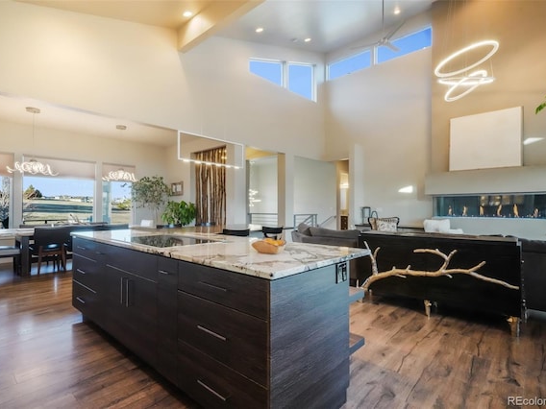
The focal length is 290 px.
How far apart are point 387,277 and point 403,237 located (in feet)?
1.77

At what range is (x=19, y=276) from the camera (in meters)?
4.77

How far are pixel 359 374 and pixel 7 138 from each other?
7.79 m

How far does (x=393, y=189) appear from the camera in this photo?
779 centimetres

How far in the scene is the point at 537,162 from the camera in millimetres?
5772

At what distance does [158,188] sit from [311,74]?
5763 millimetres

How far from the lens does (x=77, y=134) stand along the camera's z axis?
690cm

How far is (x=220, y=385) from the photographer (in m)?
1.47

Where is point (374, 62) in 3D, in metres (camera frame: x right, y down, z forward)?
(2.83, -3.97, 8.16)

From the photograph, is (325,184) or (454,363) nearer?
(454,363)

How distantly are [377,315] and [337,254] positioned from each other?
1.99 metres

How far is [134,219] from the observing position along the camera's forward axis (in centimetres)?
820

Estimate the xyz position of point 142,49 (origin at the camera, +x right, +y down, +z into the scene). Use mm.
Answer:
(-2187, -2598, 4729)

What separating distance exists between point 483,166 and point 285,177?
4.34 meters

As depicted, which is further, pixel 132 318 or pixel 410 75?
pixel 410 75

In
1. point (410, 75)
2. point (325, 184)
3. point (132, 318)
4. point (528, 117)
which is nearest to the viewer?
point (132, 318)

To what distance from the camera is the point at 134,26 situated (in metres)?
4.63

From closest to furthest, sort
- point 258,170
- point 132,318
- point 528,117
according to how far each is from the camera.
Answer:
point 132,318, point 528,117, point 258,170

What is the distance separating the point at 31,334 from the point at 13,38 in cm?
358

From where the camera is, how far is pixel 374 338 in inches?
107

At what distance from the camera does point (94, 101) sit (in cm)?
419

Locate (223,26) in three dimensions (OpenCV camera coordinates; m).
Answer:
(-0.74, -2.65, 4.25)

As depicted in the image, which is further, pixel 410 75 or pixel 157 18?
pixel 410 75
